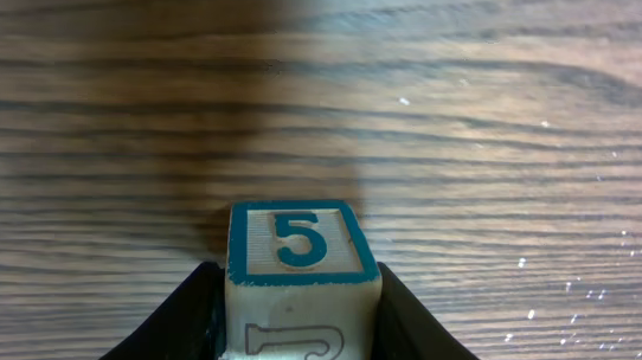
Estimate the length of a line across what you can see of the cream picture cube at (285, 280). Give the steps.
Real size ~ 3.0 cm
Edge pixels: (225, 280), (380, 280)
Apparent size = 380 - 225 = 155 px
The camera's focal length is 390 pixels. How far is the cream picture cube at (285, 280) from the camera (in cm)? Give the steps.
Distance from the camera = focal length * real size / apparent size = 390 * 3.0 / 155 = 7.5 cm
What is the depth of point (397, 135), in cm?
9.4
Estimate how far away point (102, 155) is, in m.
0.089
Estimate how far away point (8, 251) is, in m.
0.097
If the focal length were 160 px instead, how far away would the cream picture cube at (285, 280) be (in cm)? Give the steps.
Distance from the camera = focal length * real size / apparent size = 160 * 3.0 / 155 = 3.1 cm
